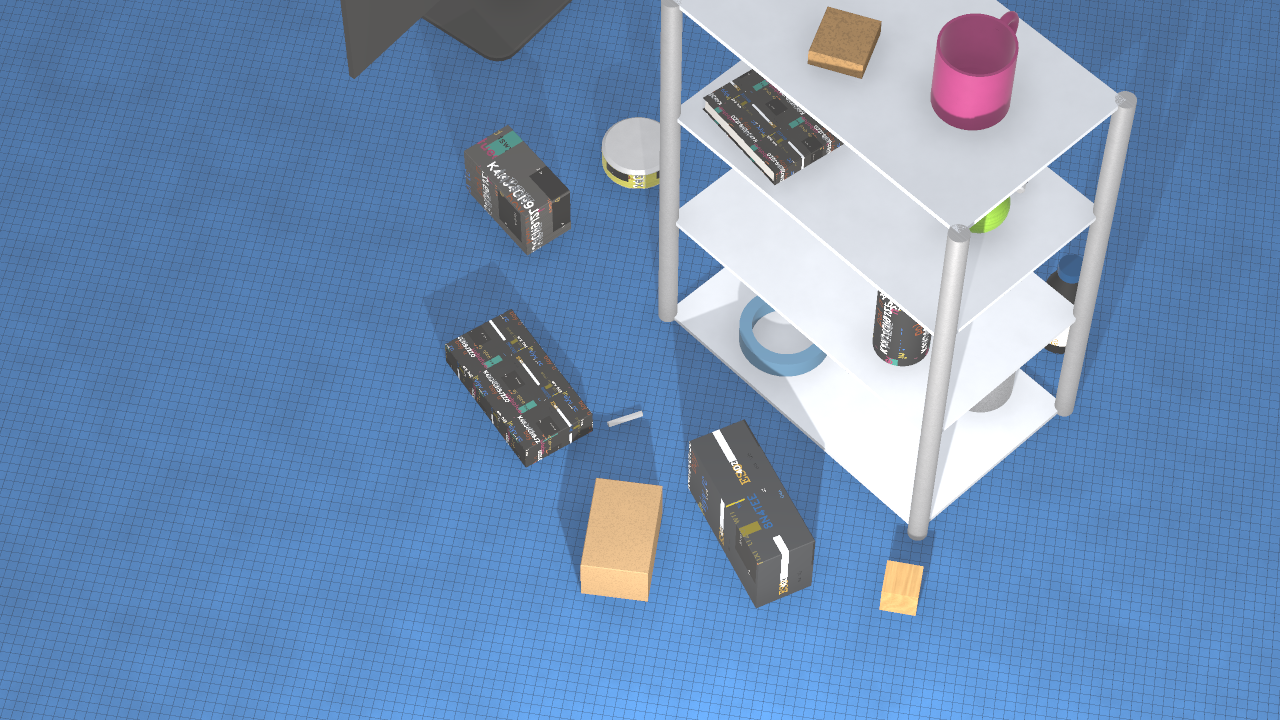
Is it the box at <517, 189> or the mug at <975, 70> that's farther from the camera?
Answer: the box
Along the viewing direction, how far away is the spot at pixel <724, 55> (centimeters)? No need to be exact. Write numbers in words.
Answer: three hundred eighty-four centimetres
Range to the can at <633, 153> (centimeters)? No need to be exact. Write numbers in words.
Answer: three hundred seventy-two centimetres
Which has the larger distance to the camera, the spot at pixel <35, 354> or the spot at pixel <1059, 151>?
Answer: the spot at pixel <35, 354>
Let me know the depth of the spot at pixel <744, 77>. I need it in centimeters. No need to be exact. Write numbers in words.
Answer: three hundred thirty-three centimetres
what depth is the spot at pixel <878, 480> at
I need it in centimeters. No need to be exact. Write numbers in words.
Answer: three hundred fifty-one centimetres
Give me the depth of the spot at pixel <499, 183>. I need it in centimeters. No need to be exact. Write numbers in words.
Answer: three hundred sixty-four centimetres
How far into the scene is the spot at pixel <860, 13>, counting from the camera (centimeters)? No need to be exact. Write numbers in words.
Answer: three hundred seventeen centimetres
